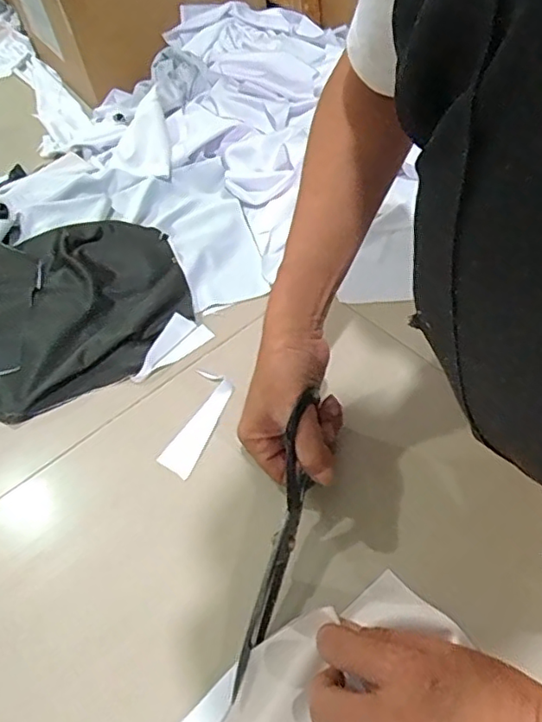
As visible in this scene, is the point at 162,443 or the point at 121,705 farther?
the point at 162,443

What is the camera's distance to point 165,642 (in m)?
0.474

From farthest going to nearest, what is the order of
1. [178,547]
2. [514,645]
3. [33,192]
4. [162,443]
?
[33,192] > [162,443] > [178,547] > [514,645]

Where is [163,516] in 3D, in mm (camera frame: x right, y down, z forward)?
(-91, 129, 531)

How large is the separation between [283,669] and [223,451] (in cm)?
18.3

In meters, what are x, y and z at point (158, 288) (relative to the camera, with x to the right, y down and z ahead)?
(-0.128, -0.085, 0.676)

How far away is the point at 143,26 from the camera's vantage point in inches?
35.62

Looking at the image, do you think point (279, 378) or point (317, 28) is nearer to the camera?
point (279, 378)

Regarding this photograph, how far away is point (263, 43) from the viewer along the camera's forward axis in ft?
3.006

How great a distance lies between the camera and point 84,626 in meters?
0.488

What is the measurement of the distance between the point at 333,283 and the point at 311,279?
2.2cm

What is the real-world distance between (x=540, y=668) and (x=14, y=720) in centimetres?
36.3

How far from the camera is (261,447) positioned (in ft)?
1.659

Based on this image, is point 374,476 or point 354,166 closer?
point 354,166

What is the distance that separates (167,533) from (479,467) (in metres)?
0.267

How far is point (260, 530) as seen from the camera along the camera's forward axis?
50.8cm

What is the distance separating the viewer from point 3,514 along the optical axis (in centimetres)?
54.5

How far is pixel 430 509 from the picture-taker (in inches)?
19.73

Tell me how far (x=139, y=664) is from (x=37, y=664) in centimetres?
7.6

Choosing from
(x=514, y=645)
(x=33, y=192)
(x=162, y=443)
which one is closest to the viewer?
(x=514, y=645)

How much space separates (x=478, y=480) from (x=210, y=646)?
0.245 m

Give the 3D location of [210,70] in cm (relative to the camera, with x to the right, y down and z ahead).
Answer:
(-9.4, -45.3, 87.5)

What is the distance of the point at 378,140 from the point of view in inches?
18.18
